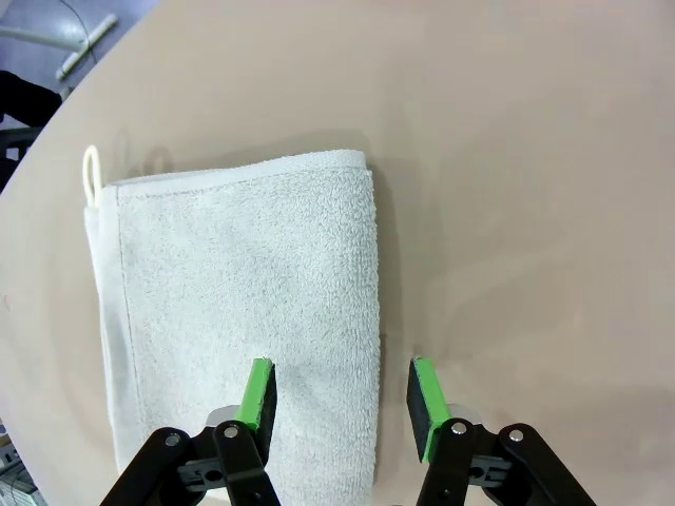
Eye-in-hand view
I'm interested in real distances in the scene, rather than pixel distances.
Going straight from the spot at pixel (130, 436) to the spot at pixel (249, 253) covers 14.5 centimetres.
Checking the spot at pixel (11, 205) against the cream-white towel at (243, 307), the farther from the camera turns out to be the spot at pixel (11, 205).
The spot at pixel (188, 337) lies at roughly 18.9 centimetres from the camera.
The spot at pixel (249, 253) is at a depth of 16.8 centimetres.
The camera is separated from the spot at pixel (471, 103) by 13.9 centimetres.
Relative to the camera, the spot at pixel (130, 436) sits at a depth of 19.3 centimetres.
